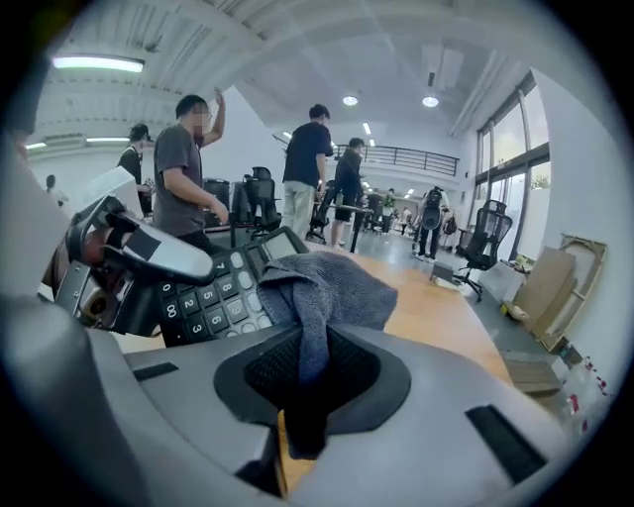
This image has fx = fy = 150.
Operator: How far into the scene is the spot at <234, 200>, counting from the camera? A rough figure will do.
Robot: 300 centimetres
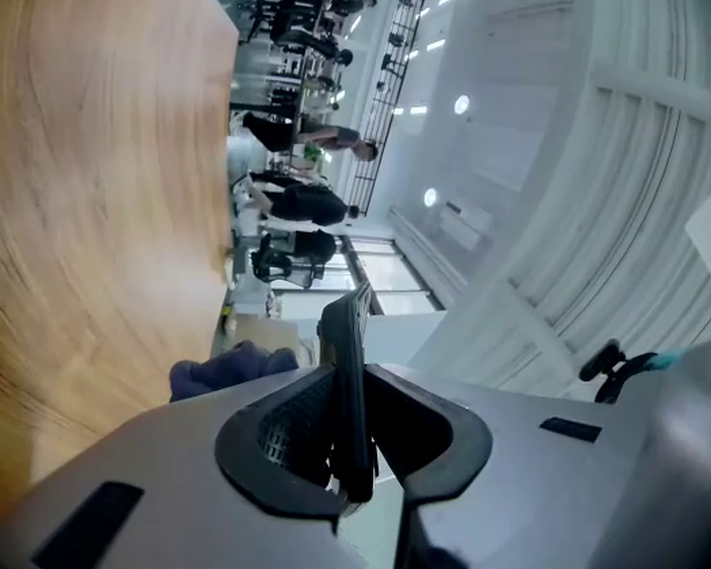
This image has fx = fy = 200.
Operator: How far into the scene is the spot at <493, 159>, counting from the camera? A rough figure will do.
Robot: 375 centimetres
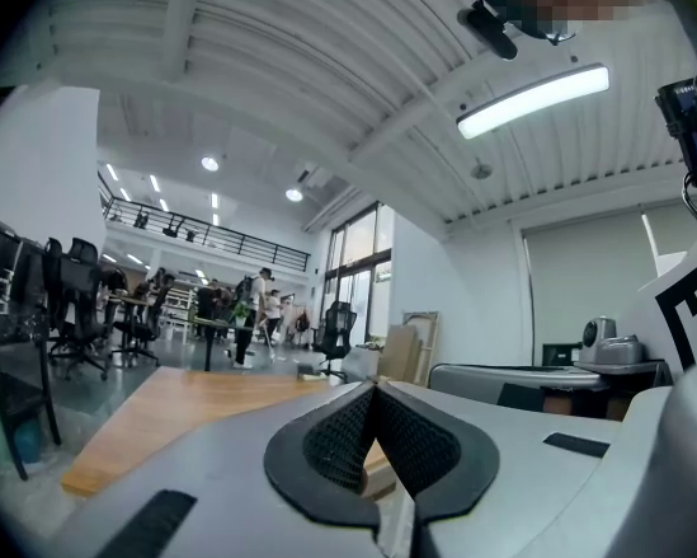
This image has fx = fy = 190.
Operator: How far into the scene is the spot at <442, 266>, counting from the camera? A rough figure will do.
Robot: 286 centimetres
